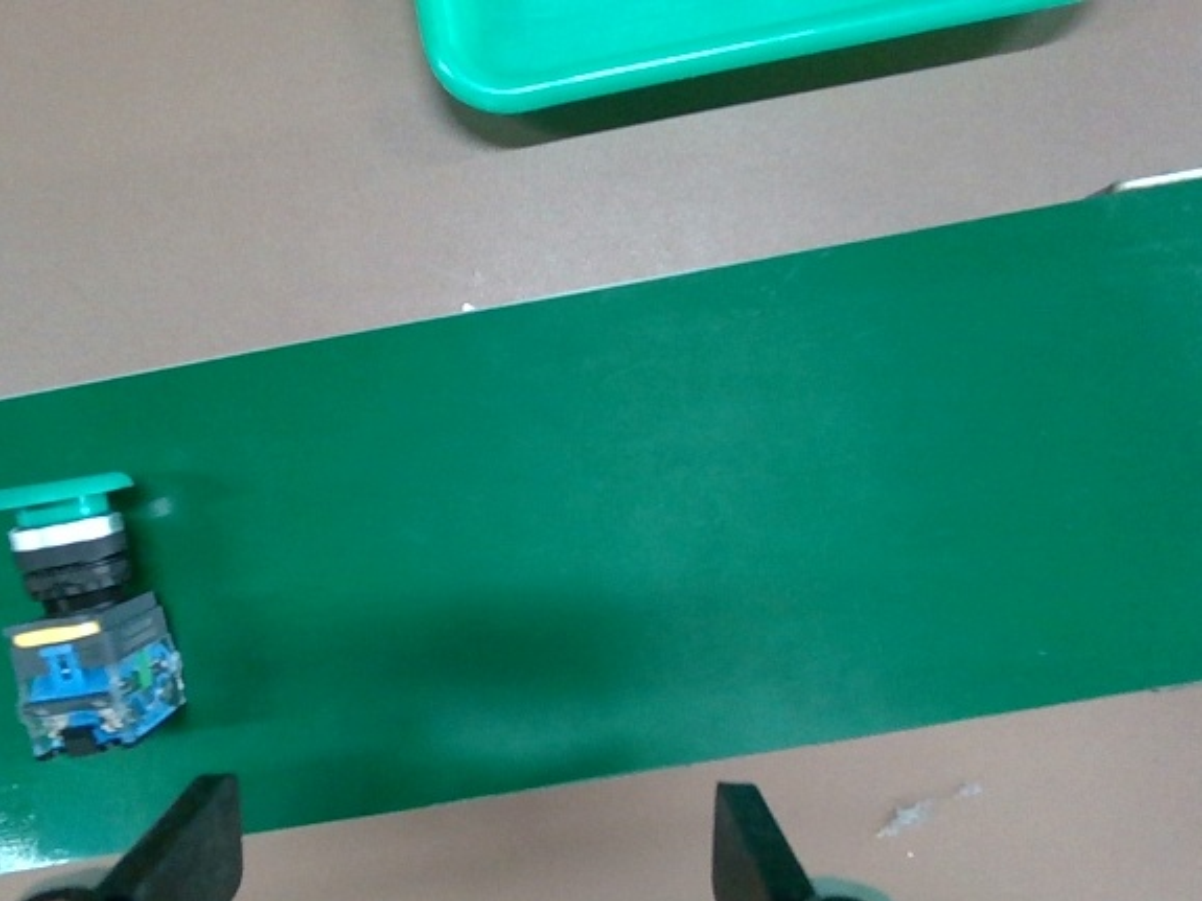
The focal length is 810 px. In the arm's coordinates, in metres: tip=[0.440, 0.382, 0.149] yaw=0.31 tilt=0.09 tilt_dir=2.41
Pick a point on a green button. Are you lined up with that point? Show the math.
Green button: at (74, 617)
Where the gripper would land: (514, 687)
Error right in the picture ≈ -0.124 m
Error up in the picture ≈ 0.026 m
Picture right, in the arm's axes = (cos(yaw), sin(yaw)) = (cos(0.31), sin(0.31)) = (0.952, 0.305)
Picture up, in the arm's axes = (-sin(yaw), cos(yaw)) = (-0.305, 0.952)
Move = error right × picture right + error up × picture up = -0.124 × (0.952, 0.305) + 0.026 × (-0.305, 0.952) = (-0.126, -0.013) m
Goal = tip + move = (0.440, 0.382) + (-0.126, -0.013) = (0.314, 0.369) m
Length of the move = √((-0.126)² + (-0.013)²) = 0.127 m
Lined up (within 0.02 m)? 0.127 ≥ 0.02, so no
